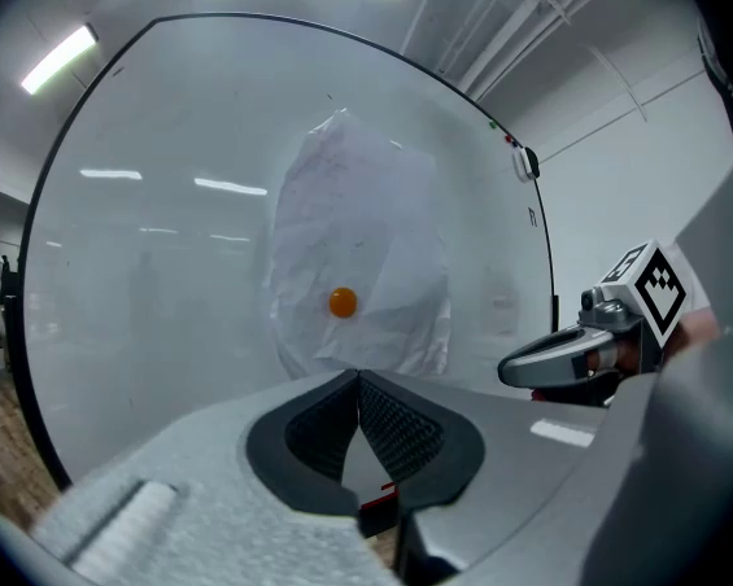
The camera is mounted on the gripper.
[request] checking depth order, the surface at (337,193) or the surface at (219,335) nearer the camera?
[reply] the surface at (219,335)
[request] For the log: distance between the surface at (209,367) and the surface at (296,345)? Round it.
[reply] 9 cm
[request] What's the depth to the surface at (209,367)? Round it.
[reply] 15 cm
